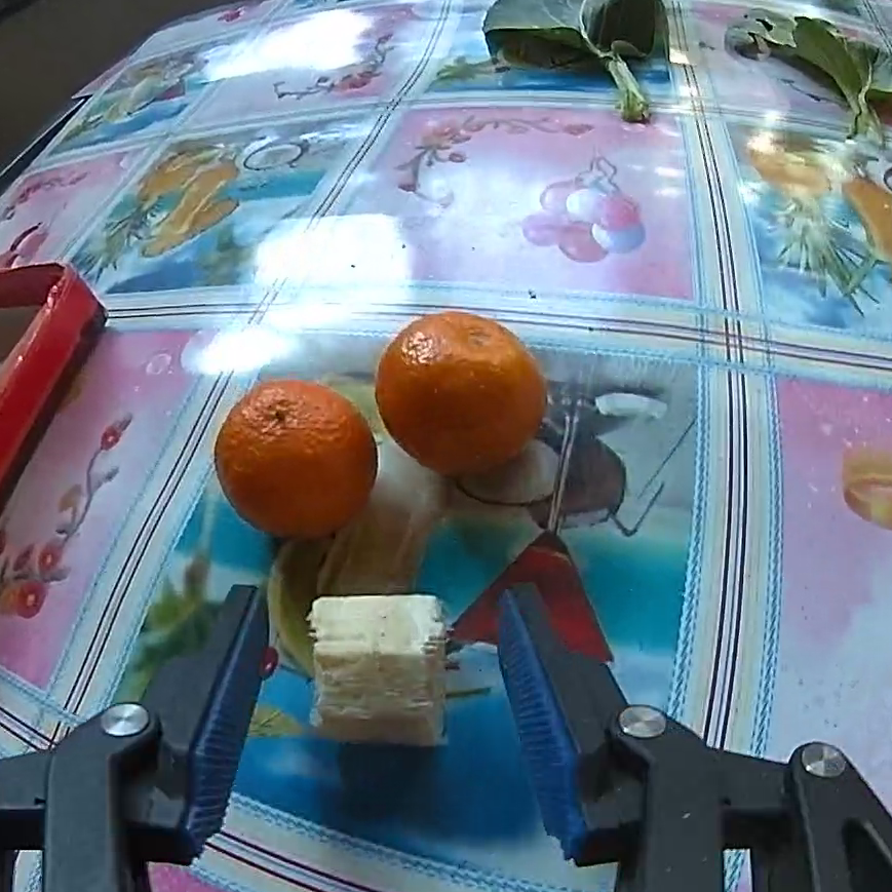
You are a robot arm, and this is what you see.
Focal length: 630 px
With only the camera's flash lighting them and equally reflective surfaces, which should I tell someone will look brighter, the green leaf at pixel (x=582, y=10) or the orange at pixel (x=457, y=382)?
the orange

Viewing this photo on a small screen that starts at the top and scrolls down, which of the orange at pixel (x=457, y=382) or the green leaf comes into view first?
the green leaf

If you push the green leaf toward the centre of the photo, on which side of it are you, left or right?
right

In top-left-origin pixel coordinates, would checking whether the y of the orange at pixel (x=457, y=382) exceeds the y of the green leaf return true?
yes

